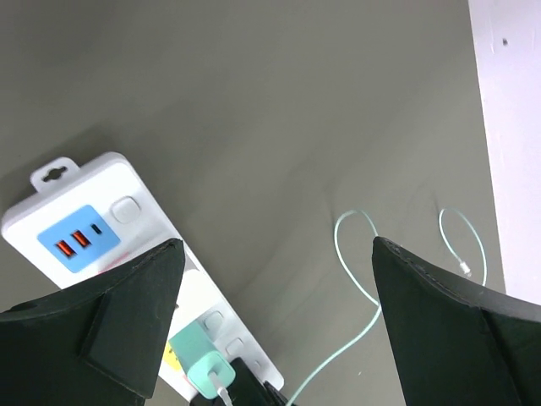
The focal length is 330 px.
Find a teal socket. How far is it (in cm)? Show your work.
Position in the image: (199, 359)
Endpoints: (186, 372), (216, 350)
Apparent size = √((216 - 186)² + (372 - 350)²) = 37 px
Actual size ≈ 2.5 cm
Distance = focal length × actual size / apparent size = 330 × 2.5 / 37 = 22.3 cm
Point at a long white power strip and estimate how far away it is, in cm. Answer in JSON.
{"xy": [93, 216], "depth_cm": 20.0}
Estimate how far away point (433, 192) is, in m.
0.483
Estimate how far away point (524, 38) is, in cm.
40.2
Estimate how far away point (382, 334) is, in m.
0.517
